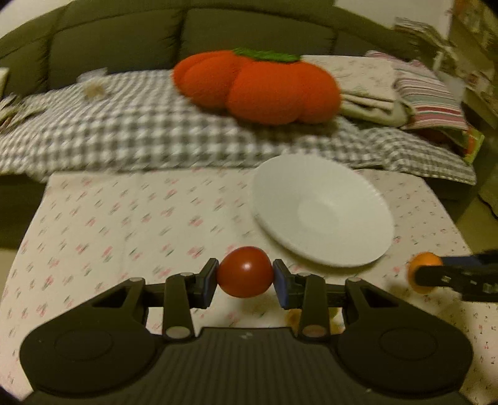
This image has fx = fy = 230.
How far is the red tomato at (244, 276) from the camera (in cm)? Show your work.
Real span ≈ 3.1 cm
Opposite edges: (239, 248), (249, 297)
Span in pixels = √((249 − 239)² + (297 − 248)²) = 50 px
Depth = focal length × real span / span in pixels = 230 × 3.1 / 50 = 14.3 cm
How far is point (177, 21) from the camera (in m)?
0.62
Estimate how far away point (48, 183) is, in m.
0.29
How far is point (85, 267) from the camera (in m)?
0.23
